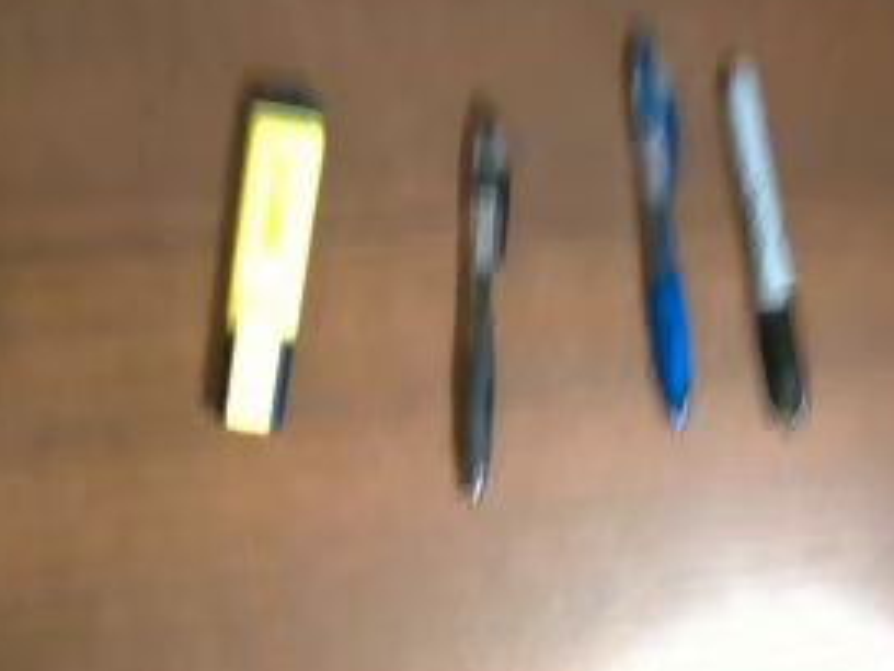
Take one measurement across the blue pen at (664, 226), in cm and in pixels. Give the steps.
Physical size ≈ 14.8 cm
Edges: (648, 37), (681, 427)
Size in pixels = √((681 − 648)² + (427 − 37)²) = 391 px
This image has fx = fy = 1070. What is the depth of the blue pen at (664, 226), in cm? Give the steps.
Distance from the camera = focal length × physical size / size in pixels = 1070 × 14.8 / 391 = 40.5 cm
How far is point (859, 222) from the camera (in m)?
0.419
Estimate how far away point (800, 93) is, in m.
0.410
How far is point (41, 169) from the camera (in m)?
0.377
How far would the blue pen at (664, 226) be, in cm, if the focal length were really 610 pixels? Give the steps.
Distance from the camera = focal length × physical size / size in pixels = 610 × 14.8 / 391 = 23.1 cm
